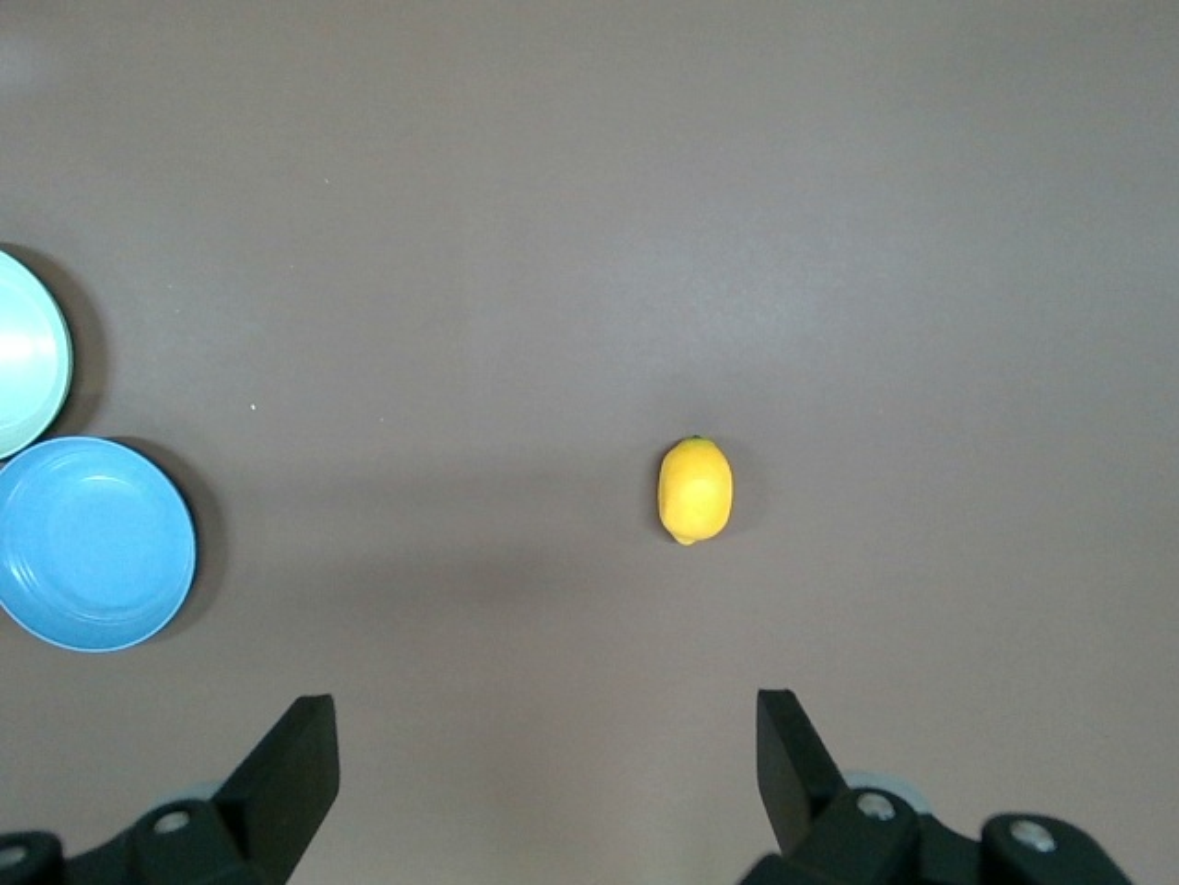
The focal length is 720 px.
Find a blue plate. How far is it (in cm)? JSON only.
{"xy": [89, 546], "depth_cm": 65.2}
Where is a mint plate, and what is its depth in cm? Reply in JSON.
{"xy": [23, 353], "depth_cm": 63.0}
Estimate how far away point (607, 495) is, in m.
0.64
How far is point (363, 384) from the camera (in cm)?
63.6
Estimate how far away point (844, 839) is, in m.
0.10
